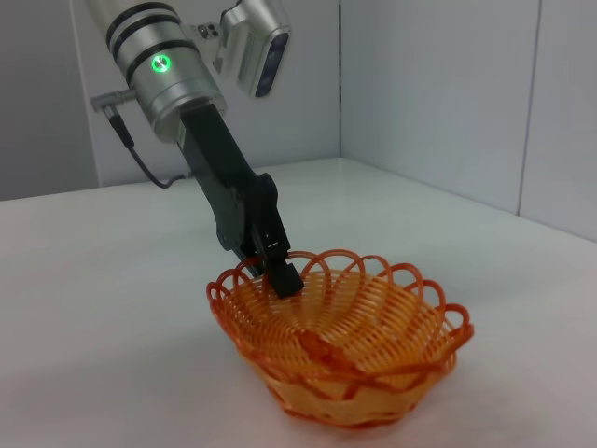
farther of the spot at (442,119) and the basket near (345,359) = The spot at (442,119).
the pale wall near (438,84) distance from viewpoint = 70.6 centimetres.
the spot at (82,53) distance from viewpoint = 75.9 centimetres.
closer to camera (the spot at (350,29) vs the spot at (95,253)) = The spot at (95,253).
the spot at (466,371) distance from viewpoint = 34.5 centimetres.
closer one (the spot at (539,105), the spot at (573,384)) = The spot at (573,384).
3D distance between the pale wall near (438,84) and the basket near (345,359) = 46.5 centimetres.
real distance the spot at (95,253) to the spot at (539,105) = 46.5 centimetres.
